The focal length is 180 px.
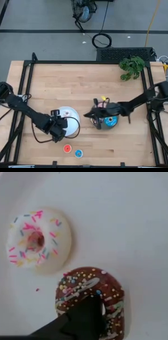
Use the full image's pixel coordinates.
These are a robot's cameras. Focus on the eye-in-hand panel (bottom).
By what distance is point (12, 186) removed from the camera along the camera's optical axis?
0.515 feet

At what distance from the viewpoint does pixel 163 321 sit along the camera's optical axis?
0.121 metres

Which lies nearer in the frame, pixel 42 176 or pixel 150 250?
pixel 150 250

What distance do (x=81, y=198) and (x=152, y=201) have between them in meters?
0.054

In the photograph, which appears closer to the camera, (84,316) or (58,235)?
(84,316)

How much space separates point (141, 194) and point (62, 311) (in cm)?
9.6

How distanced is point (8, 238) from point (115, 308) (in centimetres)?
9.8

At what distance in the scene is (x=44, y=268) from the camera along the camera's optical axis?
0.140 m

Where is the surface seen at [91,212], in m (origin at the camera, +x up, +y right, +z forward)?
(0.033, 0.006, 0.142)

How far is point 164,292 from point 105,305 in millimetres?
50

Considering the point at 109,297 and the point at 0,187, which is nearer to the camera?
the point at 109,297

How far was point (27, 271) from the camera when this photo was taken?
15.8 centimetres

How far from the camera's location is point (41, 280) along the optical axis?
0.510ft

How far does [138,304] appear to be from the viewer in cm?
12.9

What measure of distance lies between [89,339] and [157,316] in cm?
7.0

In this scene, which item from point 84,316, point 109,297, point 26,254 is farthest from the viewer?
point 26,254

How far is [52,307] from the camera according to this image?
15.3cm

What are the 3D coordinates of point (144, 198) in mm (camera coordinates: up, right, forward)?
(42, 44, 126)

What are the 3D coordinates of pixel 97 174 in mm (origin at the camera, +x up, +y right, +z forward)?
(62, 11, 139)

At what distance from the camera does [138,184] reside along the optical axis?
5.03 inches

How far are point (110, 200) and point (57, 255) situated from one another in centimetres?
5.7

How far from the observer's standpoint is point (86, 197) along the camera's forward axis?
5.62 inches

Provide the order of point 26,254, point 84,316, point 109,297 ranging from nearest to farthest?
point 84,316 → point 109,297 → point 26,254
